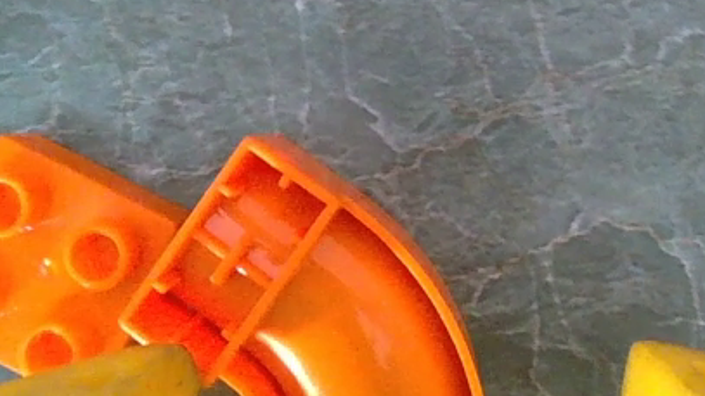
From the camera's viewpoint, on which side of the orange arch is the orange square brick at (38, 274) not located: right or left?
Right
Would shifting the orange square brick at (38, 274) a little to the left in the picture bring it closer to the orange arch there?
No
